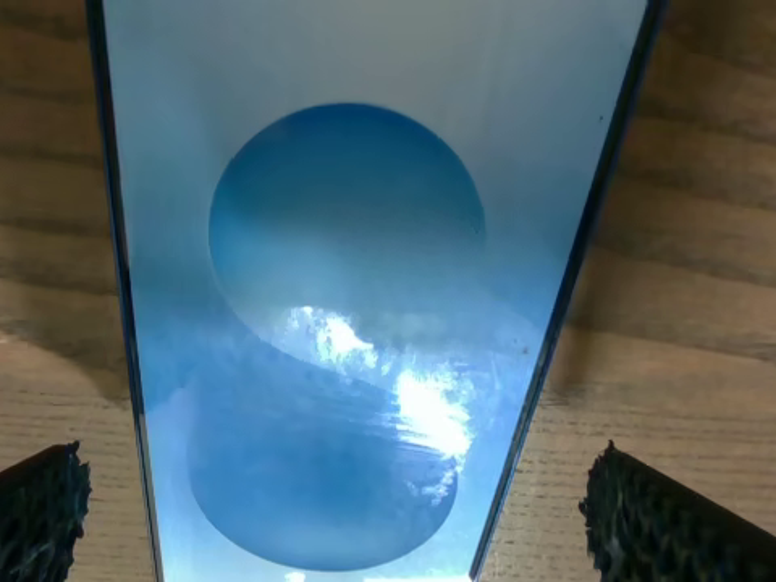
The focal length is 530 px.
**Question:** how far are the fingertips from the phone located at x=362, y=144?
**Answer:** Estimated at 2.3 in.

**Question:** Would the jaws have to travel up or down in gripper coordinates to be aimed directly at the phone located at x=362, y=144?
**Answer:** It's up.

